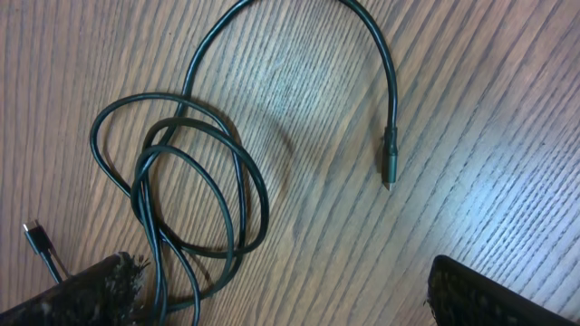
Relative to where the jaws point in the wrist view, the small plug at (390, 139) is 0.3 inches up.
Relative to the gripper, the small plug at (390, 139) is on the right.
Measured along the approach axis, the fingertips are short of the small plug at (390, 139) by 3.9 inches.
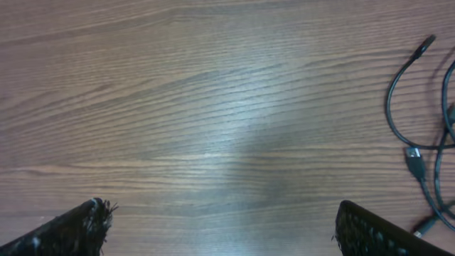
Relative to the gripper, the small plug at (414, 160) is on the right.
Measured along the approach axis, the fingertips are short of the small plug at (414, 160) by 7.1 inches.
